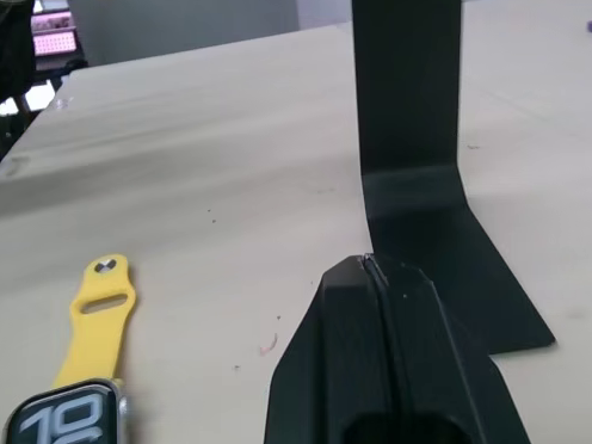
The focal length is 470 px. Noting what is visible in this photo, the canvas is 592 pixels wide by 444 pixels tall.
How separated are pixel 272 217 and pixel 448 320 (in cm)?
20.0

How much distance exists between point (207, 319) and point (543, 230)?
161 millimetres

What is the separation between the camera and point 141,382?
178 millimetres

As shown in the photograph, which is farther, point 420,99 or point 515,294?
point 420,99

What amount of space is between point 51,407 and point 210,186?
180 mm

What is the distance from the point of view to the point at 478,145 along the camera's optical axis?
308 millimetres

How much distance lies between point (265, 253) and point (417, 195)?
0.275 feet

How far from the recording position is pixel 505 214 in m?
0.236

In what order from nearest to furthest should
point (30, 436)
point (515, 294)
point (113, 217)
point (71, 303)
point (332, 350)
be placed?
point (332, 350) < point (30, 436) < point (515, 294) < point (71, 303) < point (113, 217)

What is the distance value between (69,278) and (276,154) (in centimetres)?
15.8

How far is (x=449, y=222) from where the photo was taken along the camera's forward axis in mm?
229

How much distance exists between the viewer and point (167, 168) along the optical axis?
346 mm

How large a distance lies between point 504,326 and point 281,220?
132 mm

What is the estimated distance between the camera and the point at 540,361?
0.157m

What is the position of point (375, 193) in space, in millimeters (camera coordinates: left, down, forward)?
(-42, -15, 247)

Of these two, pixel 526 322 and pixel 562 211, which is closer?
pixel 526 322

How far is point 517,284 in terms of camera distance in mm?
187

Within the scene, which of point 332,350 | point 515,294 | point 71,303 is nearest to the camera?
point 332,350

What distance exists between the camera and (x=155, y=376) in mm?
179

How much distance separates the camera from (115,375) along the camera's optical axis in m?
0.181

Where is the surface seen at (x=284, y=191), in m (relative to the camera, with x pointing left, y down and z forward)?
(0.007, -0.018, 0.290)

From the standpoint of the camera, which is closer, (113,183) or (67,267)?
(67,267)

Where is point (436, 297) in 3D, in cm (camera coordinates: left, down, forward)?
(-2.2, 1.2, 7.2)
